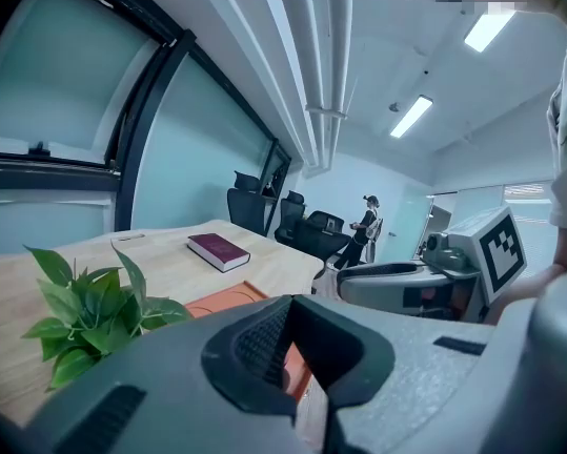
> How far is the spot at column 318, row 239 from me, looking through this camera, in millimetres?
Roughly 1331 millimetres from the viewpoint.
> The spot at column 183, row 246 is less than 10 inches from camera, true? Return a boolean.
false
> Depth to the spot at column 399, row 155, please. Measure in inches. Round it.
Close to 126 inches.
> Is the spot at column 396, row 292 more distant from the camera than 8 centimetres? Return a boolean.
true
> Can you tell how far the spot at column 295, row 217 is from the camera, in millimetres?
The depth is 2535 millimetres.
